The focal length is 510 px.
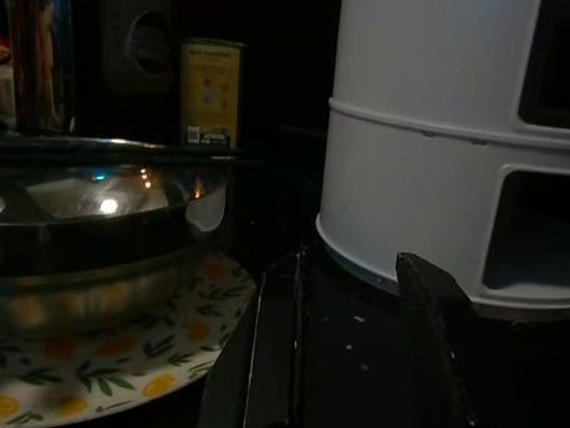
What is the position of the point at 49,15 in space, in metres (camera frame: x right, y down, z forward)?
(-0.222, -0.188, 0.477)

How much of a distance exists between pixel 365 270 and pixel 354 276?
0.015m

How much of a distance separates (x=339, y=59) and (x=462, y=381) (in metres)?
0.323

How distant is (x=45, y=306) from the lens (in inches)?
8.45

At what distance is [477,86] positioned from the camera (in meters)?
0.278

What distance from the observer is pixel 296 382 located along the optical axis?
0.233ft

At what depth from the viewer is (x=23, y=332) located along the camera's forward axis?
224 millimetres

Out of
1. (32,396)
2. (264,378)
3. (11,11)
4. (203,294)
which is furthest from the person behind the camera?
(11,11)

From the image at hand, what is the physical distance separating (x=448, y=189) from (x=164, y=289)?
0.565 feet

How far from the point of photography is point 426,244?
0.307m

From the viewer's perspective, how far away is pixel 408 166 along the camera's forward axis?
1.011ft

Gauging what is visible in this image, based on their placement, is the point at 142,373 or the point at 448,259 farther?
the point at 448,259

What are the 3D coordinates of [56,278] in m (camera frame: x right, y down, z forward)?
(-0.092, 0.026, 0.208)

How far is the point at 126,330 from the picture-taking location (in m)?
0.248

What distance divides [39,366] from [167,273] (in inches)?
2.53

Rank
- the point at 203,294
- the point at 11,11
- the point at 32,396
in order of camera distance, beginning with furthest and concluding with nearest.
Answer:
the point at 11,11 > the point at 203,294 > the point at 32,396

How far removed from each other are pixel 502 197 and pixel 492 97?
5.9cm

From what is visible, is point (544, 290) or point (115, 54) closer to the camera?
point (544, 290)

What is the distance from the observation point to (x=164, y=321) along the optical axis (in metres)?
0.257

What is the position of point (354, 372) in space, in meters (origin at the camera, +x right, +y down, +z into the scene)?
(0.034, 0.076, 0.244)

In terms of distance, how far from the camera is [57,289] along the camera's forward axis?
211mm

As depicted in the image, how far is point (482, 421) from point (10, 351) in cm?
22.0

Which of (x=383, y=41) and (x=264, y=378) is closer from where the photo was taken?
(x=264, y=378)
